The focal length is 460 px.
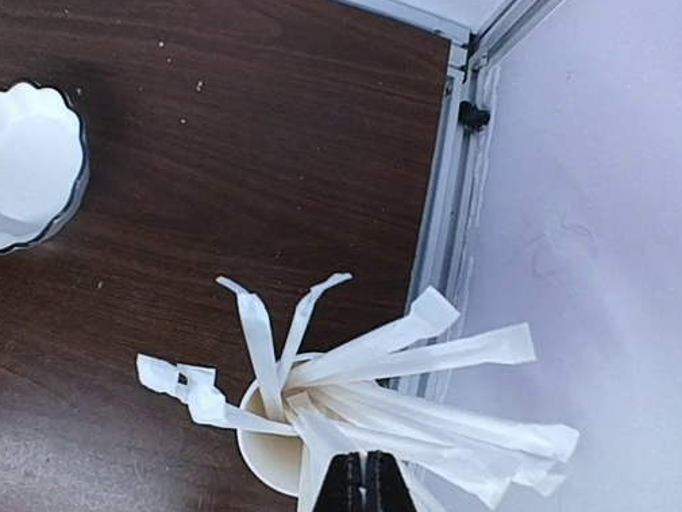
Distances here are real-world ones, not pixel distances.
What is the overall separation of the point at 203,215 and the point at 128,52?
0.562 feet

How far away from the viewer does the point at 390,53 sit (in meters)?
0.409

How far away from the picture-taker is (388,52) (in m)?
0.409

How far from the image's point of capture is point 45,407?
313 mm

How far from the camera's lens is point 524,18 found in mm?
375

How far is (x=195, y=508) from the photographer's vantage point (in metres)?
0.329

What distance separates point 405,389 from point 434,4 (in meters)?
0.383

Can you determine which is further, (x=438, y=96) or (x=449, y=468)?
(x=438, y=96)

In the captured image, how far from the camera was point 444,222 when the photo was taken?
0.413m

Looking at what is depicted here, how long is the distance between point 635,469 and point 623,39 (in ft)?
0.897

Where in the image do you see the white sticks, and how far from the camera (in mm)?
[439, 355], 172 mm

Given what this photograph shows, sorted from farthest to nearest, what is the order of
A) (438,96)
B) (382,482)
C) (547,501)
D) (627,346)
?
(438,96)
(547,501)
(627,346)
(382,482)

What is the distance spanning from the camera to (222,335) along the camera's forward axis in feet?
1.151

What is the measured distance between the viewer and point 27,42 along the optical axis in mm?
336

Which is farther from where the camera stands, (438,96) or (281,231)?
(438,96)

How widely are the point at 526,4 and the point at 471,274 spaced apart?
265mm

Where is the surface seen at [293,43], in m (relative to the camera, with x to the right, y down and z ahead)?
(-0.045, -0.194, 0.389)

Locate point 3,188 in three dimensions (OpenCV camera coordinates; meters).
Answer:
(-0.288, -0.053, 0.314)

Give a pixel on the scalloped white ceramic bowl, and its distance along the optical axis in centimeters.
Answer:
[15, 166], 31.7 centimeters
